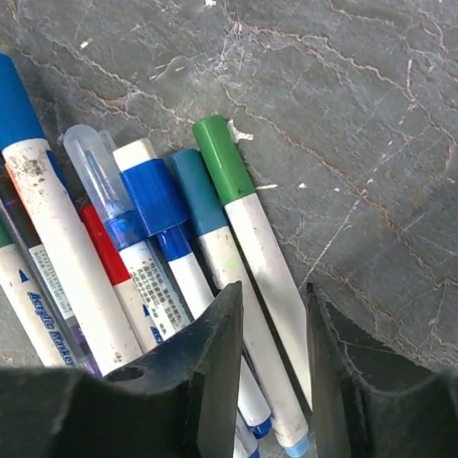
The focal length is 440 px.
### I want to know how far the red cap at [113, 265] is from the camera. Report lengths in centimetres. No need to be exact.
About 15cm.

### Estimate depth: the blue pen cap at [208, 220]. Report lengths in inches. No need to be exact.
About 6in.

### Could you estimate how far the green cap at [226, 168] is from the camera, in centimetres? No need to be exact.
About 15cm.

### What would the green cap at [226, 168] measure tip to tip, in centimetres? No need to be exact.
About 3cm.

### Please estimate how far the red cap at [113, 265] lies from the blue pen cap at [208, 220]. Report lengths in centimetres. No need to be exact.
About 4cm.

